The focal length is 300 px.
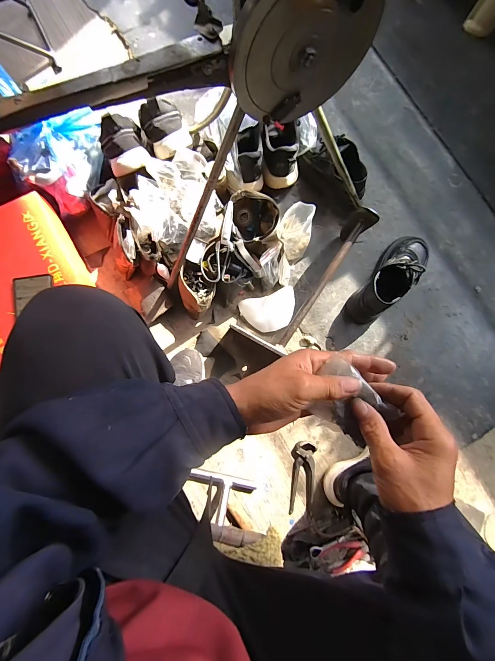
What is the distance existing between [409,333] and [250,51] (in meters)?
0.646

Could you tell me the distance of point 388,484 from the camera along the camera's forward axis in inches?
9.75

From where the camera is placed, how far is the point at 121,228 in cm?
60.5

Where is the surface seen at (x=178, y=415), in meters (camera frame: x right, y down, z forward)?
(-0.060, 0.074, 0.259)

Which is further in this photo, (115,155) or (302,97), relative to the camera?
(115,155)

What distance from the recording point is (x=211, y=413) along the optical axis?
0.263 m

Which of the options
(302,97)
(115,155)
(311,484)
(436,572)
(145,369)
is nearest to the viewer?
(436,572)

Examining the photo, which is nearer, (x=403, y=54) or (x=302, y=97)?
(x=302, y=97)

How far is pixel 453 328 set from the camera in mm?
727

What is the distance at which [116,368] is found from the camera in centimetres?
29.5

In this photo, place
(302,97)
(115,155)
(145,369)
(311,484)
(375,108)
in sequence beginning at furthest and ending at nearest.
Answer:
(375,108)
(311,484)
(115,155)
(302,97)
(145,369)

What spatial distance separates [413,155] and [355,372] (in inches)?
29.49

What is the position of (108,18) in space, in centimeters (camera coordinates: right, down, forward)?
(-35.2, -78.7, 75.1)

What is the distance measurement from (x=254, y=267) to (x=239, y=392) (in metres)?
0.417

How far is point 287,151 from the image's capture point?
64.3cm

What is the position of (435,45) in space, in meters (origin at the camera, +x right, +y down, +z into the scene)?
(0.491, -0.743, 0.777)

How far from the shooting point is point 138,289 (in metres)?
0.683

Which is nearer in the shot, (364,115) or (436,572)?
(436,572)

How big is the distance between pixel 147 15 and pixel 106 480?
1.040 metres

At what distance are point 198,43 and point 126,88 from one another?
8.9 centimetres

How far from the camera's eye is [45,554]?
7.23 inches

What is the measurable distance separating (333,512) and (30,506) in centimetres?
63.8

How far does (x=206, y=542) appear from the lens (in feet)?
1.142
